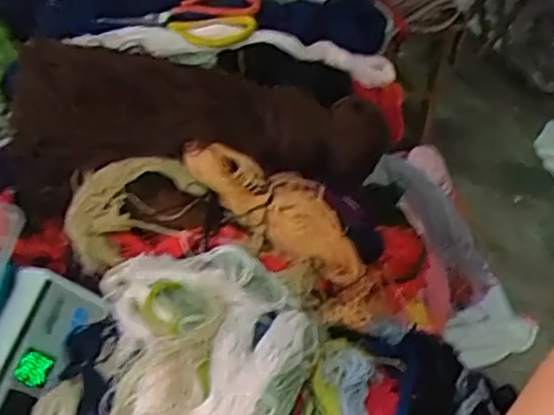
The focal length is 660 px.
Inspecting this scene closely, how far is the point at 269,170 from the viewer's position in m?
0.672

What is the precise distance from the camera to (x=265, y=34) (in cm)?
74.2

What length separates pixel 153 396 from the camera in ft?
1.574

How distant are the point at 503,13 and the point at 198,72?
2.065 m

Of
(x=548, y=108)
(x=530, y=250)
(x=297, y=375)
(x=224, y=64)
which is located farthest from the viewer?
(x=548, y=108)

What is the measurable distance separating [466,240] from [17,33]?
1.117 metres

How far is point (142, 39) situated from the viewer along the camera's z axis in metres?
0.721

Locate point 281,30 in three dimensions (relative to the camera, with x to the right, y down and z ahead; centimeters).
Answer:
(0.5, -20.2, 75.8)

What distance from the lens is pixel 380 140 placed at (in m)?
0.686

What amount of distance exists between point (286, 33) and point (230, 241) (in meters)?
0.270

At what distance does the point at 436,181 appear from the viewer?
1.577m

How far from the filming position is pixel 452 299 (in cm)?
153.0

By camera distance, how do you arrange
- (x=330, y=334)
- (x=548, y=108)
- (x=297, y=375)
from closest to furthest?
(x=297, y=375) < (x=330, y=334) < (x=548, y=108)

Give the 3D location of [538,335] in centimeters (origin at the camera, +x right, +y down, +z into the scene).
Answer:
(58.9, 28.9, 153.0)

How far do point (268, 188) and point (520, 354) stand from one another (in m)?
1.031

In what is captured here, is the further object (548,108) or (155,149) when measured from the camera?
(548,108)

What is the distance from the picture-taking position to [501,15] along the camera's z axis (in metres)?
2.457

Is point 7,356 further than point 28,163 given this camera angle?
No

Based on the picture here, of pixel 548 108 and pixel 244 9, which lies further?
pixel 548 108

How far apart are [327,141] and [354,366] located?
234 millimetres

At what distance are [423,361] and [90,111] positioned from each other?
389 mm

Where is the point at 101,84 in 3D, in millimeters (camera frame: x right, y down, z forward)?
(-173, -121, 643)

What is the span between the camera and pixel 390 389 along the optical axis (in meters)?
0.527
